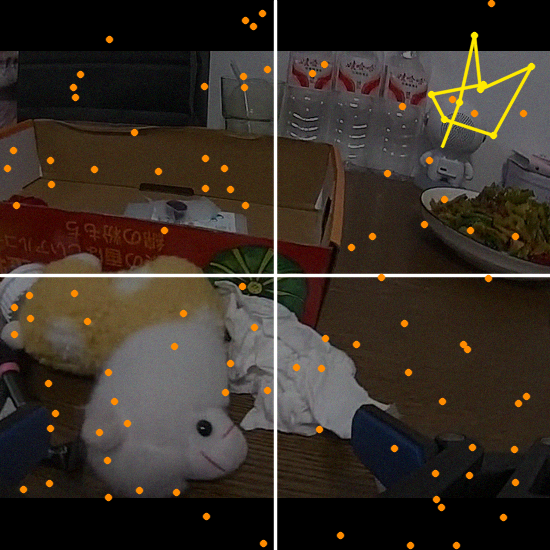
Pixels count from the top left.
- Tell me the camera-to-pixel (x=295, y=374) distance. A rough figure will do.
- 22 centimeters.
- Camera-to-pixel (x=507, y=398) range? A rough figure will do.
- 26 centimeters.
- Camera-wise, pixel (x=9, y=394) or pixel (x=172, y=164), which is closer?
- Pixel (x=9, y=394).
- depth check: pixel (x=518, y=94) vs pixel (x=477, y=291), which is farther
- Pixel (x=518, y=94).
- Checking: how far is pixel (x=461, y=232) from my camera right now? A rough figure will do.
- 39 centimeters.
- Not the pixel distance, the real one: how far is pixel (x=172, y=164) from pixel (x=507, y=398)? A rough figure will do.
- 37 centimeters.
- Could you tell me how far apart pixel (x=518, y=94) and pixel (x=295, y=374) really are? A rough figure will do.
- 60 centimeters.
